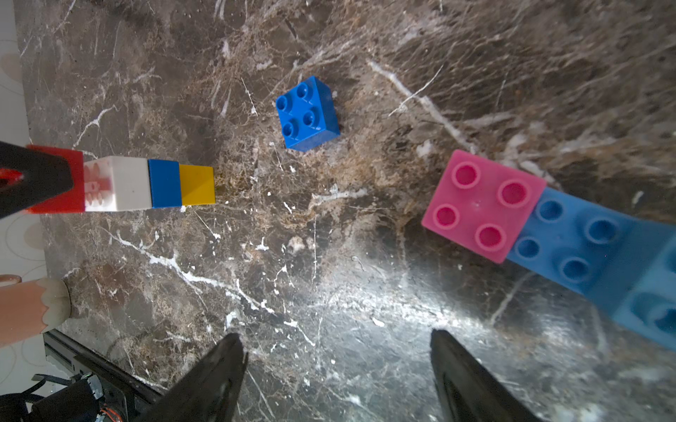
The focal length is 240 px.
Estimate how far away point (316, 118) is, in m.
0.14
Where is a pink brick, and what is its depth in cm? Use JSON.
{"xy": [487, 195], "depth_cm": 8.8}
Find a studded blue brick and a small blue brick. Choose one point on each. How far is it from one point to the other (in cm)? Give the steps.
Studded blue brick: pixel (306, 110), depth ≈ 13.9 cm
Small blue brick: pixel (163, 170), depth ≈ 17.0 cm
Offset in the image plane ≈ 11.1 cm
Depth offset = 17.0 − 13.9 = 3.1 cm
Straight-line distance = √(offset in the image plane² + depth offset²) = √(11.1² + 3.1²) = 11.5 cm
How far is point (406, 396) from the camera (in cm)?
15.0
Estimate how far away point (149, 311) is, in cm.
29.7
